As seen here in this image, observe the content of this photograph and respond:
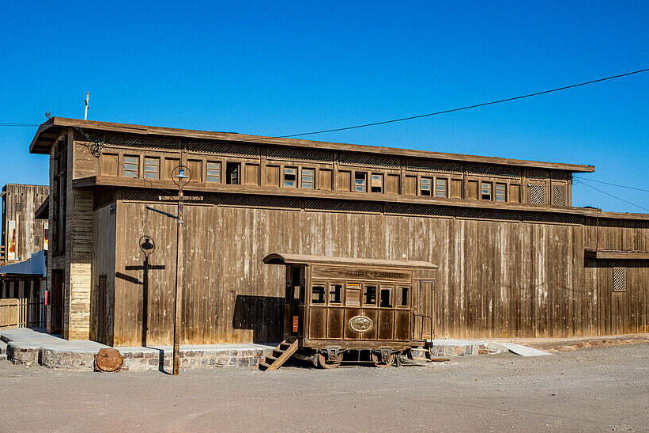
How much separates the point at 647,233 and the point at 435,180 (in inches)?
364

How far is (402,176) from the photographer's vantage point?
26.7m

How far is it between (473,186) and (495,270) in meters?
4.56

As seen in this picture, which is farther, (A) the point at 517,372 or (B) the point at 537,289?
(B) the point at 537,289

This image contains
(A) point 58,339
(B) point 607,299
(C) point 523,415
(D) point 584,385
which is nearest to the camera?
(C) point 523,415

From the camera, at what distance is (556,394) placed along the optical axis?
44.3 feet

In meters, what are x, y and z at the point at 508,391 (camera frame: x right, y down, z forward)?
(3.96, 3.76, 14.06)

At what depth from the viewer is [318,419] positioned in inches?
433

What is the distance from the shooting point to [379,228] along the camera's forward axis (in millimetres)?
23168

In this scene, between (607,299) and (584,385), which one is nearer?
(584,385)

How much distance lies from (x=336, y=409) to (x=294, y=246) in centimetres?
1055

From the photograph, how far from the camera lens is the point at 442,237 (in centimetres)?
2389

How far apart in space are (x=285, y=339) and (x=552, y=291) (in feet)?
37.7

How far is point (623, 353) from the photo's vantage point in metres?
21.5

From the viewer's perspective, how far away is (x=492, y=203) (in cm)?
2447

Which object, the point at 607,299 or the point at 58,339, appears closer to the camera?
the point at 58,339

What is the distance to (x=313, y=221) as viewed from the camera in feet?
73.8

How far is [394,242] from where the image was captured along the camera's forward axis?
23.3 m

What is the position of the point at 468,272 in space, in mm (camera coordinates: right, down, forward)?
(5249, 2047, 24061)

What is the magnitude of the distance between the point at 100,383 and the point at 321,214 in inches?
379

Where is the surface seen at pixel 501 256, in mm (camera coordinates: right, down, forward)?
(6613, 1476, 24617)

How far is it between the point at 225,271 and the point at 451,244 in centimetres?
826

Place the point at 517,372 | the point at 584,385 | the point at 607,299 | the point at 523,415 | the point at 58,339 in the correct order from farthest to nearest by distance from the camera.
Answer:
the point at 607,299, the point at 58,339, the point at 517,372, the point at 584,385, the point at 523,415
